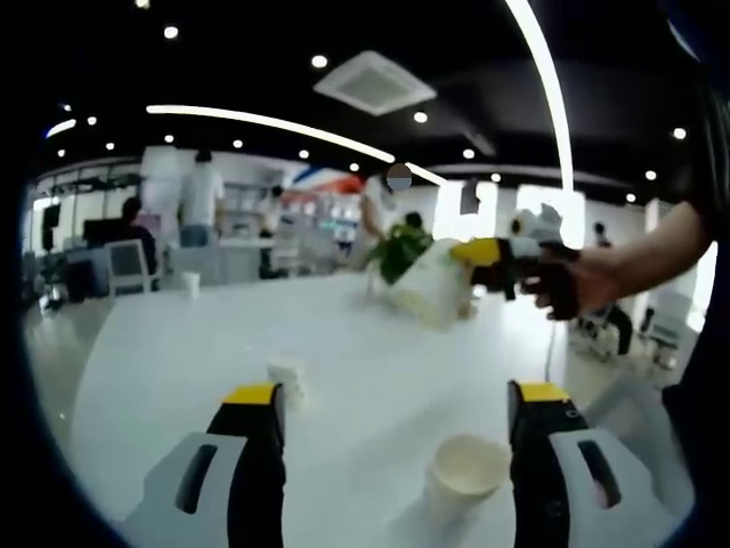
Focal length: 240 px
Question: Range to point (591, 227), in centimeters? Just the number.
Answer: 357

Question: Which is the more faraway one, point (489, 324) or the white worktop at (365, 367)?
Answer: point (489, 324)

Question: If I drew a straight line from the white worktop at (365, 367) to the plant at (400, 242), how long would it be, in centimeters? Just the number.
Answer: 46

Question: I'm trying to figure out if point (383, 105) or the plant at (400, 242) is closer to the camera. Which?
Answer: plant at (400, 242)

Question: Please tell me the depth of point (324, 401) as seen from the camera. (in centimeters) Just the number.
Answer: 36

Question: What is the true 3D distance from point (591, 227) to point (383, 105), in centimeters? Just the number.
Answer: 445

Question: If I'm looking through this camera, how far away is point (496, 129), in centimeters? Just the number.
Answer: 296

